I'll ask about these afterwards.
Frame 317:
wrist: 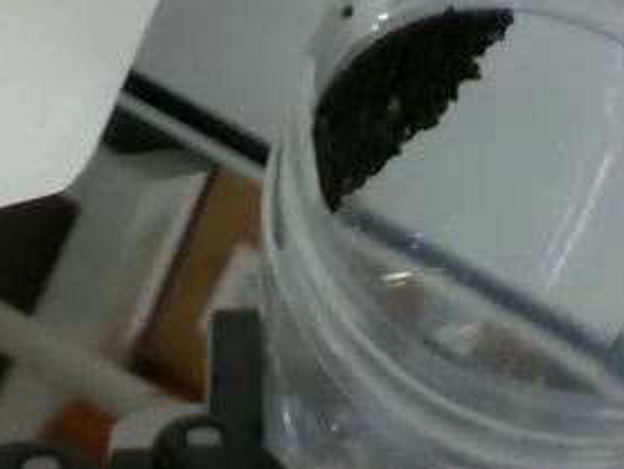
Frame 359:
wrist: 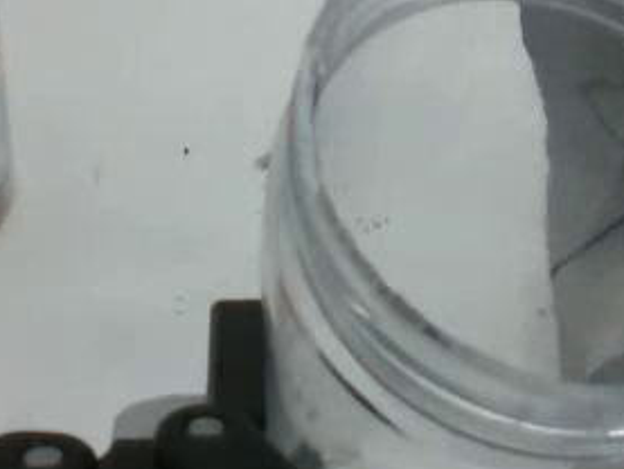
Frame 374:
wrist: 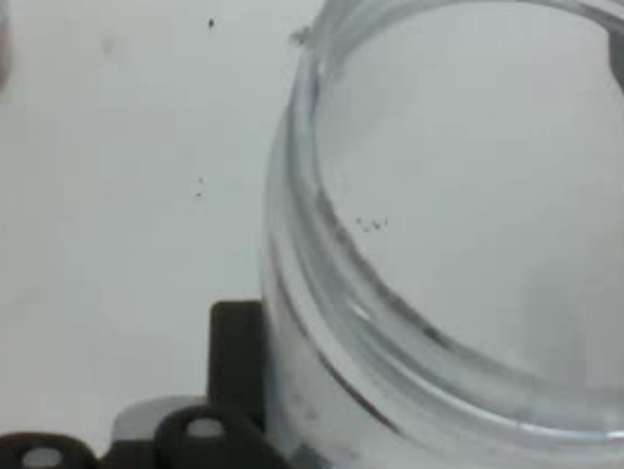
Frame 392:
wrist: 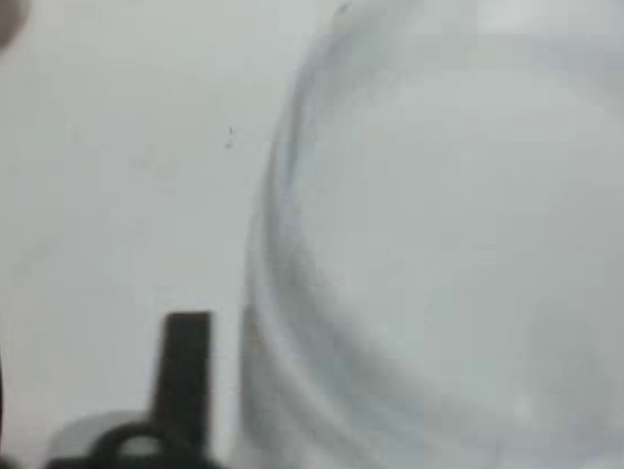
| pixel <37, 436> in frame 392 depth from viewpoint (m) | 0.32 |
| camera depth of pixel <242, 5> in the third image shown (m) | 0.44 |
